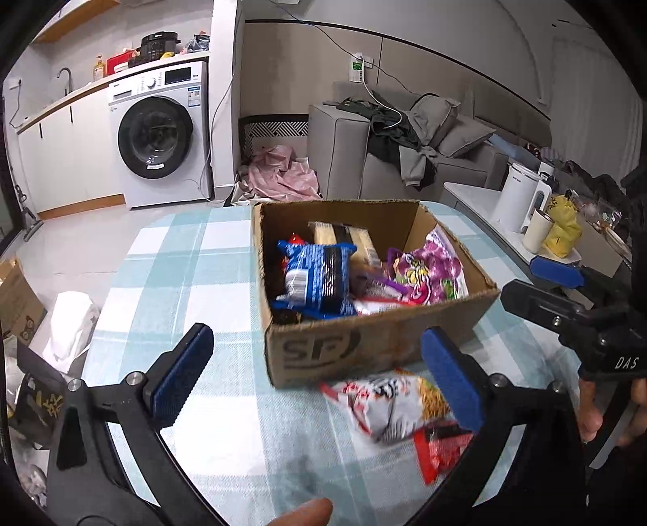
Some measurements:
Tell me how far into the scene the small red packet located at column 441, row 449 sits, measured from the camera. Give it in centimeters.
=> 13.2
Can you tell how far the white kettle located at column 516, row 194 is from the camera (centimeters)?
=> 64.1
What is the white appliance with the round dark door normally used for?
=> It is normally used for washing clothes.
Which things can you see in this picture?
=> There is a cardboard box of packets, a checked tablecloth, a washing machine, a grey sofa, a white kettle, a cup and black gripper parts with blue pads.
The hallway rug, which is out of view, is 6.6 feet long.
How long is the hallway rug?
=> 6.6 feet
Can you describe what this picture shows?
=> A gripper with blue pads is held over a checked tablecloth where colourful packets sit in and beside an open cardboard box, with a sofa and a washing machine in the room behind.
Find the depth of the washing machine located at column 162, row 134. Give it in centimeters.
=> 111.0
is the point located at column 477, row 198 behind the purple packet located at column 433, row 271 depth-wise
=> Yep
